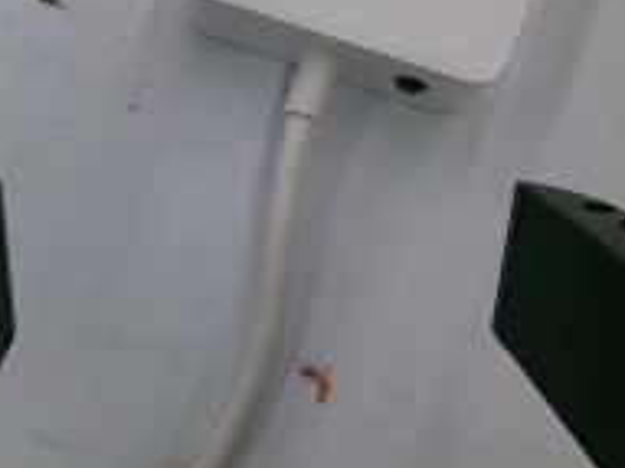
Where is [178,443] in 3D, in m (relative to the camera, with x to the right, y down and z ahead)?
(-0.038, 0.058, 0.195)

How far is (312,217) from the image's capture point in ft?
0.666

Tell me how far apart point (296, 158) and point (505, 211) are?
0.061 m

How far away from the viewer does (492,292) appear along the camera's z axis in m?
0.206

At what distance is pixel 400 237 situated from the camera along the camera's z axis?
205 millimetres

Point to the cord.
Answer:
(269,253)

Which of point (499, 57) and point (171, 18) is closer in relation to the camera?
point (499, 57)

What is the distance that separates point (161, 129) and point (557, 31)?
116 millimetres

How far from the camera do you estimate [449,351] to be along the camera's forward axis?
0.669 feet

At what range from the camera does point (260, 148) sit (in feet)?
0.668

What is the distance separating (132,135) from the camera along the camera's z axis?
20.1cm

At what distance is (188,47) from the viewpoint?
0.204 metres

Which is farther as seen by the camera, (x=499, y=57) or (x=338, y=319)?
(x=338, y=319)

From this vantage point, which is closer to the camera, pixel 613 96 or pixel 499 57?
pixel 499 57

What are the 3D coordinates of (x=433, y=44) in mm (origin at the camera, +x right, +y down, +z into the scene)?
(29, -47, 180)

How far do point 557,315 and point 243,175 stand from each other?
0.117 metres

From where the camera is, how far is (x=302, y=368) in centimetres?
20.0

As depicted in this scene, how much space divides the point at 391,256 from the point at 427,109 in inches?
1.67
